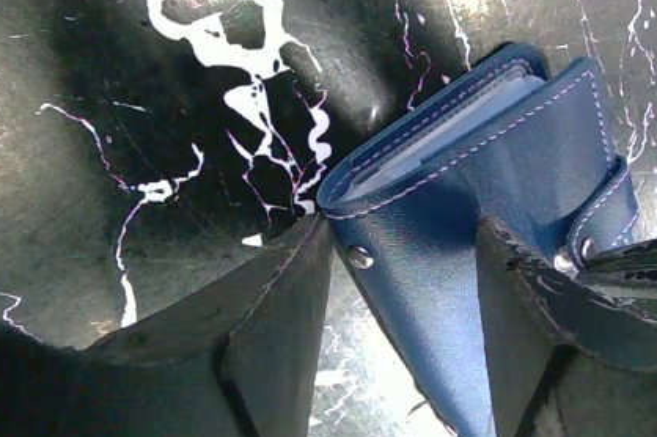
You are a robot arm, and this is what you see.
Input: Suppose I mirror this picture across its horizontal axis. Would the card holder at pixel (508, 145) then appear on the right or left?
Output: Right
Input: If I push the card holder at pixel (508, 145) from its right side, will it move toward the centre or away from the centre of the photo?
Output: Toward the centre
